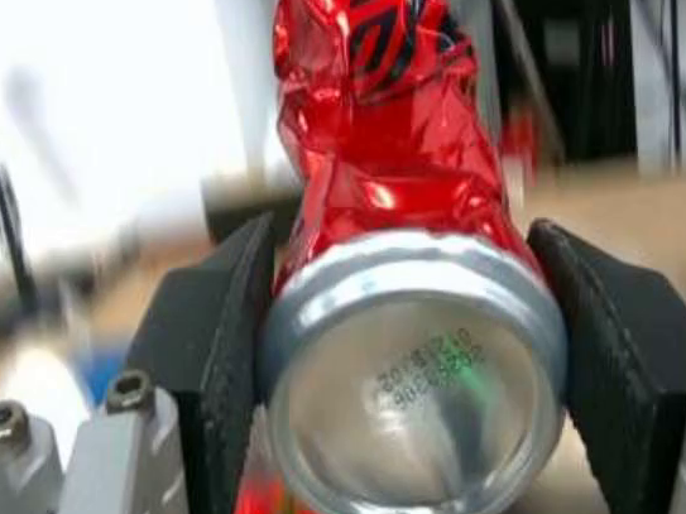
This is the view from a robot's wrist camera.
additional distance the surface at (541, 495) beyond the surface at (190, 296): 13.5 centimeters
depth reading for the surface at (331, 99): 13.8 centimeters
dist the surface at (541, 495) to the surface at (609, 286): 15.3 centimeters
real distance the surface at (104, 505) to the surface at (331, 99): 8.8 centimeters
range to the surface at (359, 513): 12.5 centimeters
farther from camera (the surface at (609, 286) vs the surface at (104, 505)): the surface at (609, 286)
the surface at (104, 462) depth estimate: 7.4 centimeters
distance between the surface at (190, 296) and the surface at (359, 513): 4.9 centimeters
